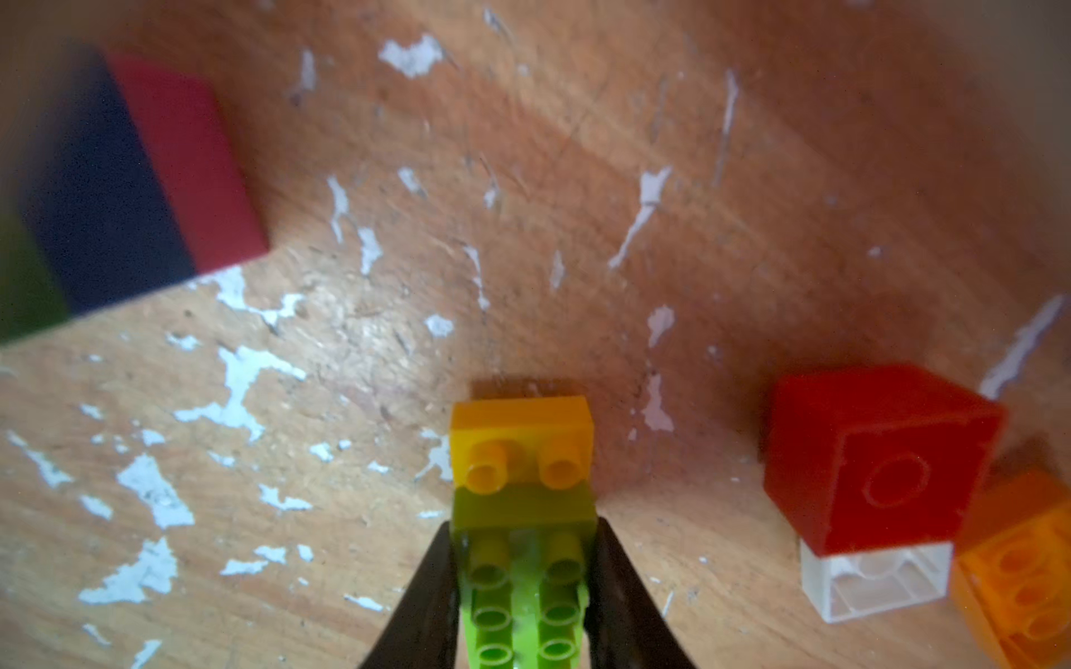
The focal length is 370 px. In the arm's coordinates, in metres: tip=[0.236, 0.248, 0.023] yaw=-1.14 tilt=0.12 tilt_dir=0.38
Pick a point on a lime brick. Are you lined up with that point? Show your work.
Lime brick: at (524, 603)
Spot straight below the gripper: (526, 539)
Error right in the image ≈ 0.000 m
Error up in the image ≈ -0.008 m
Image right, in the arm's axes = (cos(yaw), sin(yaw)) = (cos(-1.14), sin(-1.14)) = (0.418, -0.909)
Image up, in the arm's axes = (-sin(yaw), cos(yaw)) = (0.909, 0.418)
Move = error right × image right + error up × image up = 0.000 × (0.418, -0.909) + (-0.008) × (0.909, 0.418) = (-0.007, -0.003) m
New position = tip + move = (0.236, 0.248) + (-0.007, -0.003) = (0.229, 0.245) m
Distance to move = √((-0.007)² + (-0.003)²) = 0.008 m
Lined up (within 0.02 m)? 0.008 < 0.02, so yes
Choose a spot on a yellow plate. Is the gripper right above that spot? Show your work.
Yellow plate: at (522, 429)
Spot straight below the gripper: (526, 539)
Error right in the image ≈ -0.001 m
Error up in the image ≈ 0.031 m
Image right, in the arm's axes = (cos(yaw), sin(yaw)) = (cos(-1.14), sin(-1.14)) = (0.418, -0.909)
Image up, in the arm's axes = (-sin(yaw), cos(yaw)) = (0.909, 0.418)
Move = error right × image right + error up × image up = -0.001 × (0.418, -0.909) + 0.031 × (0.909, 0.418) = (0.028, 0.014) m
New position = tip + move = (0.236, 0.248) + (0.028, 0.014) = (0.264, 0.262) m
Distance to move = √(0.028² + 0.014²) = 0.031 m
Lined up (within 0.02 m)? 0.031 ≥ 0.02, so no
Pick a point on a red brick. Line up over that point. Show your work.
Red brick: at (881, 457)
Spot straight below the gripper: (526, 539)
Error right in the image ≈ 0.072 m
Error up in the image ≈ 0.031 m
Image right, in the arm's axes = (cos(yaw), sin(yaw)) = (cos(-1.14), sin(-1.14)) = (0.418, -0.909)
Image up, in the arm's axes = (-sin(yaw), cos(yaw)) = (0.909, 0.418)
Move = error right × image right + error up × image up = 0.072 × (0.418, -0.909) + 0.031 × (0.909, 0.418) = (0.058, -0.052) m
New position = tip + move = (0.236, 0.248) + (0.058, -0.052) = (0.294, 0.196) m
Distance to move = √(0.058² + (-0.052)²) = 0.078 m
Lined up before moving (within 0.02 m)? 0.078 ≥ 0.02, so no
